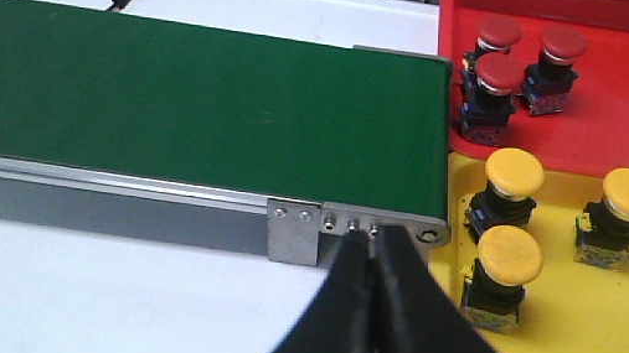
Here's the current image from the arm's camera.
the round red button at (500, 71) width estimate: 4 centimetres.
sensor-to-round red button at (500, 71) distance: 46 centimetres.
